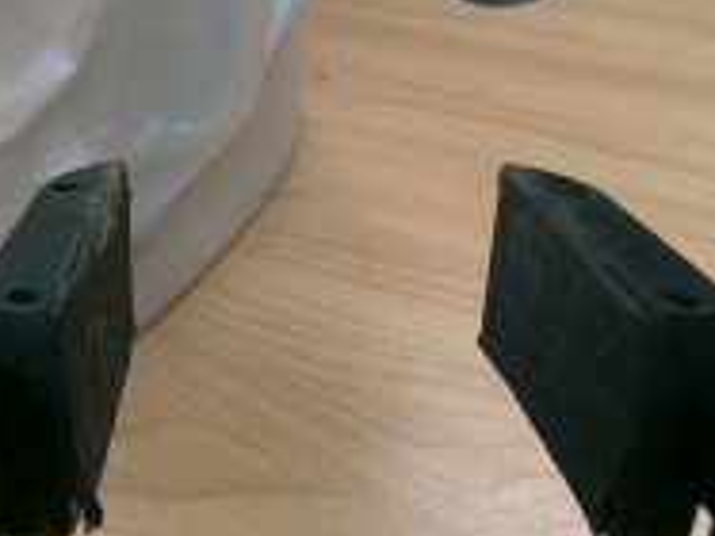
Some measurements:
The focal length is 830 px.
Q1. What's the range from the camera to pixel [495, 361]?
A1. 11.1 centimetres

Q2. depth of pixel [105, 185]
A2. 9.3 centimetres

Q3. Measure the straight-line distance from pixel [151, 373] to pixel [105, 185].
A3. 17.2 centimetres

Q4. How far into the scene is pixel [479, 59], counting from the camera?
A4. 33.9 centimetres

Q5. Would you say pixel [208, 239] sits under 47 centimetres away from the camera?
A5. Yes

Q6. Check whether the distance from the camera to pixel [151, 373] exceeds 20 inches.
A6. No

